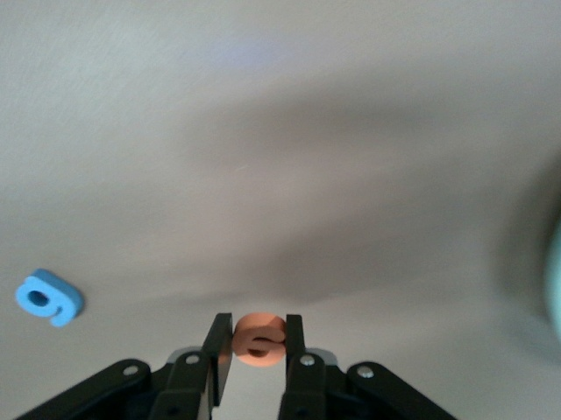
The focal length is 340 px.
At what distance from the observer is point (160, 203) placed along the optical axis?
0.184m

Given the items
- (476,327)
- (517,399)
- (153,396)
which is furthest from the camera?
(517,399)

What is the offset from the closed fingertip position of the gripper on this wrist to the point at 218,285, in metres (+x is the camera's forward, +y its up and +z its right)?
(0.040, 0.015, -0.028)

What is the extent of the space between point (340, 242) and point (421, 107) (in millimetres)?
85

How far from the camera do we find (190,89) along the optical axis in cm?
16.5

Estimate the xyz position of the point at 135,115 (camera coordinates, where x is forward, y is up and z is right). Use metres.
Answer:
(0.168, 0.048, -0.073)

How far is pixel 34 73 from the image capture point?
159 mm

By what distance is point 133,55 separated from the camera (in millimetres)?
158

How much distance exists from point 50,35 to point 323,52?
4.96 inches

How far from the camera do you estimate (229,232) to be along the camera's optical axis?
0.192 metres

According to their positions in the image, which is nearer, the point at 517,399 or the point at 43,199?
the point at 43,199

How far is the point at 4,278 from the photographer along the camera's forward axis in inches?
7.65

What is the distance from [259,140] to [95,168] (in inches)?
3.43

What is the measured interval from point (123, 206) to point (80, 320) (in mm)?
83

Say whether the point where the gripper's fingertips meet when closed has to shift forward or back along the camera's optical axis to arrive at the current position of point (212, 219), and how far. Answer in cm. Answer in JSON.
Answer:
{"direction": "forward", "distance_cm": 2.5}

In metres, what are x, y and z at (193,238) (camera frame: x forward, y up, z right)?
(0.192, -0.015, -0.051)

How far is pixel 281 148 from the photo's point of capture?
0.582ft

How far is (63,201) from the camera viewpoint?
18.1 centimetres

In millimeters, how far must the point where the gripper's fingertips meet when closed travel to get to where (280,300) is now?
47

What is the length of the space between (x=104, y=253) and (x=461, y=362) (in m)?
0.245

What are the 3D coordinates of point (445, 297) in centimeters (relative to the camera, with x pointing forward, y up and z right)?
(21.6, -5.5, 10.4)

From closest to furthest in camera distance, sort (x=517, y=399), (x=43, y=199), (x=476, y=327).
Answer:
1. (x=43, y=199)
2. (x=476, y=327)
3. (x=517, y=399)

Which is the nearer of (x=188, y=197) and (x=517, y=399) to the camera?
(x=188, y=197)

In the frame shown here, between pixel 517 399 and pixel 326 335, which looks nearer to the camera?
pixel 326 335

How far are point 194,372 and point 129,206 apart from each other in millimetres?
107

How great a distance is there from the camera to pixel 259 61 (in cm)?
16.2

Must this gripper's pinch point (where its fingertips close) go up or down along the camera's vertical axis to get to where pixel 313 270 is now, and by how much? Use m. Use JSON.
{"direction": "up", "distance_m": 0.024}
